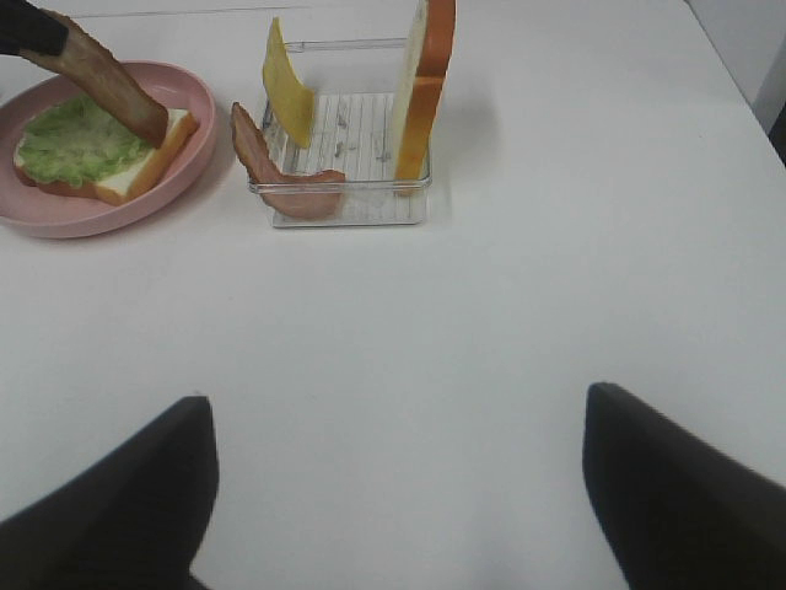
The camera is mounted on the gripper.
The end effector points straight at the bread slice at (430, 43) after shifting 3.2 cm right and 6.8 cm up.
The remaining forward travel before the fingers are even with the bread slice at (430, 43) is 33.3 cm.
